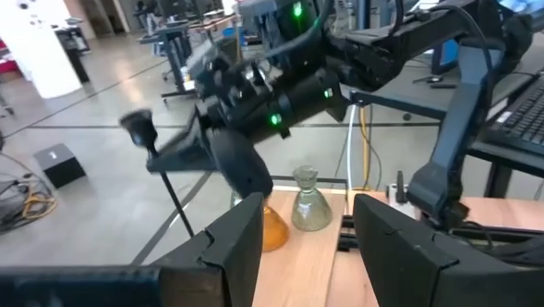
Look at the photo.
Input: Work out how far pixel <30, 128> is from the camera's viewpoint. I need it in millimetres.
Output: 4196 mm
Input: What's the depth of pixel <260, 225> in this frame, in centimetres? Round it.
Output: 9 cm
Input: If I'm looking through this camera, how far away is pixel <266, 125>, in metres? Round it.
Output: 0.30 m
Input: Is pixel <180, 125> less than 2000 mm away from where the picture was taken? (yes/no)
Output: No
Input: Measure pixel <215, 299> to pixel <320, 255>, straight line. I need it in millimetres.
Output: 403 mm
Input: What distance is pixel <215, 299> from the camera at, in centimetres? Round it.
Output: 5 cm
